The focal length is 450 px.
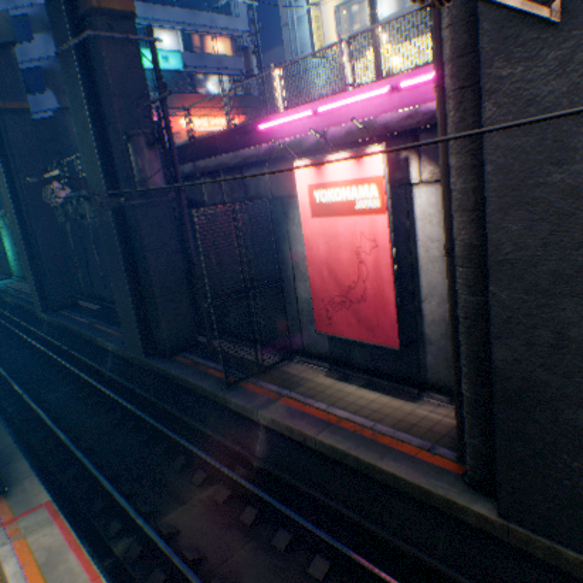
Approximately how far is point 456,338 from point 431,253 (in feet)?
8.44

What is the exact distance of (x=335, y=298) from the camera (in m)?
11.1

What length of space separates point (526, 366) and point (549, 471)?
1.47m

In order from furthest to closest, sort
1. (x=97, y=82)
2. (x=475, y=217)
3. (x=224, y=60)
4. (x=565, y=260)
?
(x=224, y=60), (x=97, y=82), (x=475, y=217), (x=565, y=260)

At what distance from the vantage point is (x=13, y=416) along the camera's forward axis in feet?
52.7

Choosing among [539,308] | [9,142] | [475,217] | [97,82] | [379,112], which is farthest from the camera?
[9,142]

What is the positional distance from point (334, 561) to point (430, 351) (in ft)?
15.5

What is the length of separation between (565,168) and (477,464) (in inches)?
187

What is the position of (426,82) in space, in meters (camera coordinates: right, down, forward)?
(2.69, -4.16, 9.01)

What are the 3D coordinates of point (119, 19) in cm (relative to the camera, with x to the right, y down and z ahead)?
(-516, -821, 1374)

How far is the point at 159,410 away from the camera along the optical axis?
591 inches

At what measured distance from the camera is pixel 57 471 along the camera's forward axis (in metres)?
12.0

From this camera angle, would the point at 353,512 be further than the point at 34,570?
Yes

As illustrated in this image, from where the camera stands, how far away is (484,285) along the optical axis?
6.38 m

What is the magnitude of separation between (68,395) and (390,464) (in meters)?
13.3

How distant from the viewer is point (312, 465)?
976 cm

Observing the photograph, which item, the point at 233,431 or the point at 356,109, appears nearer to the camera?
the point at 356,109

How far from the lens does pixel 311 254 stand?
1131cm

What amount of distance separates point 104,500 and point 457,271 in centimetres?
907

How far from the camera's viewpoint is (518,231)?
5.47 m

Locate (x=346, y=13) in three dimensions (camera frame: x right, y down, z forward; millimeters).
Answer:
(3224, -16135, 26313)

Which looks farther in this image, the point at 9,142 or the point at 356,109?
the point at 9,142

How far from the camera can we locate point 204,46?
36.2 metres
